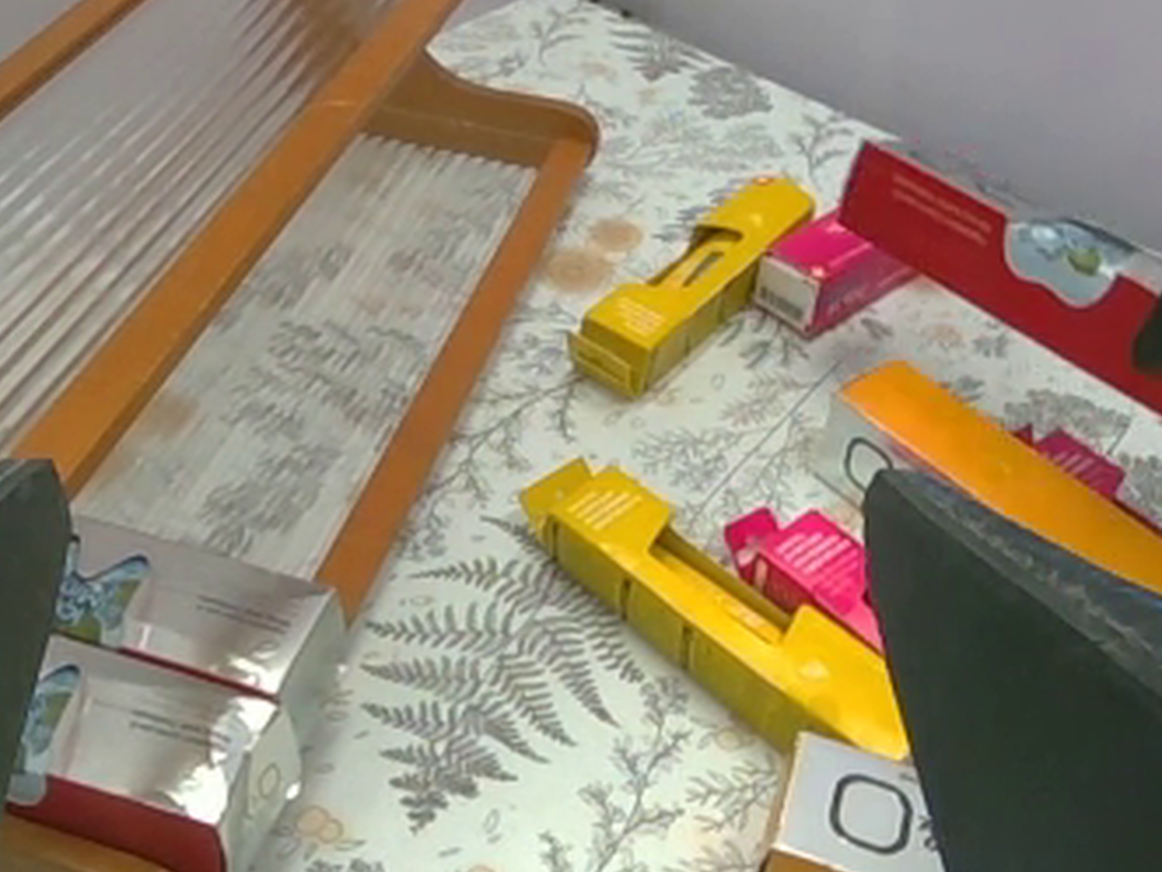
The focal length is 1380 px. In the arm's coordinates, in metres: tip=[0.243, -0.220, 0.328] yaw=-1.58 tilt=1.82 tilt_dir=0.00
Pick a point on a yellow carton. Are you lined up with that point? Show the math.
Yellow carton: pixel (799, 670)
Going straight down, the gripper lands: below the image
Offset right in the image ≈ 0.125 m
Offset up in the image ≈ 0.200 m
Image right, in the arm's axes = (cos(yaw), sin(yaw)) = (cos(-1.58), sin(-1.58)) = (-0.009, -1.000)
Image up, in the arm's axes = (-sin(yaw), cos(yaw)) = (1.000, -0.009)
Move = offset right * image right + offset up * image up = 0.125 * (-0.009, -1.000) + 0.200 * (1.000, -0.009) = (0.199, -0.127) m
Goal = tip + move = (0.243, -0.220) + (0.199, -0.127) = (0.442, -0.347) m
Length of the move = sqrt(0.199^2 + (-0.127)^2) = 0.236 m
Lined up (within 0.02 m)? 0.236 >= 0.02, so no
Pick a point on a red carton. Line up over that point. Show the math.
Red carton: pixel (1072, 285)
Going straight down, the gripper lands: below the image
Offset right in the image ≈ 0.234 m
Offset up in the image ≈ 0.314 m
Image right, in the arm's axes = (cos(yaw), sin(yaw)) = (cos(-1.58), sin(-1.58)) = (-0.009, -1.000)
Image up, in the arm's axes = (-sin(yaw), cos(yaw)) = (1.000, -0.009)
Move = offset right * image right + offset up * image up = 0.234 * (-0.009, -1.000) + 0.314 * (1.000, -0.009) = (0.312, -0.237) m
Goal = tip + move = (0.243, -0.220) + (0.312, -0.237) = (0.555, -0.457) m
Length of the move = sqrt(0.312^2 + (-0.237)^2) = 0.392 m
Already lined up (within 0.02 m)? 0.392 >= 0.02, so no
